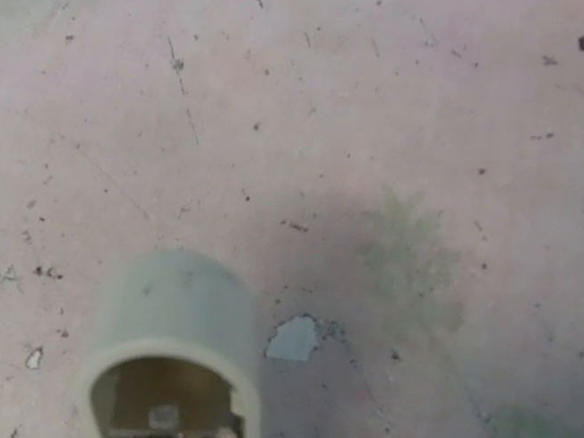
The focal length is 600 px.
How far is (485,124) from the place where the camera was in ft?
0.525

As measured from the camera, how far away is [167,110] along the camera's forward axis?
158 mm

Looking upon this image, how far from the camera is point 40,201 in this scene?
14.6 centimetres

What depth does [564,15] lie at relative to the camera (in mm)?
173

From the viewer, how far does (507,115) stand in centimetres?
16.1

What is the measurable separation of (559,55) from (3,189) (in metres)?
0.138

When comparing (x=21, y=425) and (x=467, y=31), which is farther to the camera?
(x=467, y=31)

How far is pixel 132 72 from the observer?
0.532ft

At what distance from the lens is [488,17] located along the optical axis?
172 mm

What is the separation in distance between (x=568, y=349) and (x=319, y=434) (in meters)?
0.055

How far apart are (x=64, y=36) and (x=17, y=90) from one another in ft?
0.062

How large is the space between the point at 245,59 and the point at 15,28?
0.209 ft

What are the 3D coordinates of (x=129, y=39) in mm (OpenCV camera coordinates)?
(-44, -43, 166)

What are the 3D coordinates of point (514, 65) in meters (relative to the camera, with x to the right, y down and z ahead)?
(0.050, -0.032, 0.167)

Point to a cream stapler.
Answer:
(174, 363)

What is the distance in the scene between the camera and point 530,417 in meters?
0.133

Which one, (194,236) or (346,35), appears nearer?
(194,236)

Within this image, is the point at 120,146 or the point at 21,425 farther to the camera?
the point at 120,146
